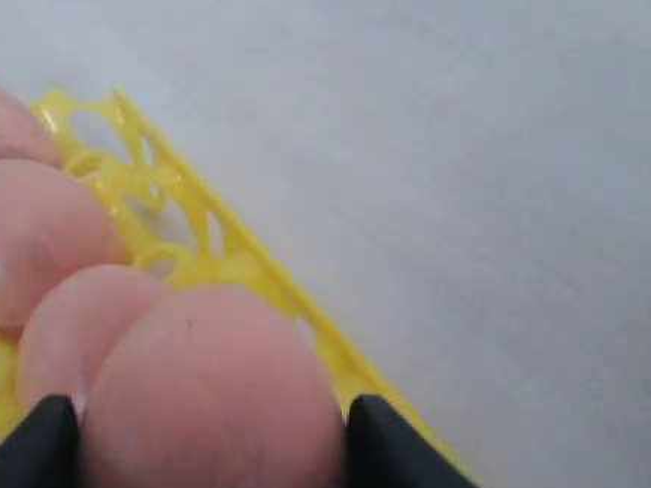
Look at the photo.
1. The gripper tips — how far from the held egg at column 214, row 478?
0.028 metres.
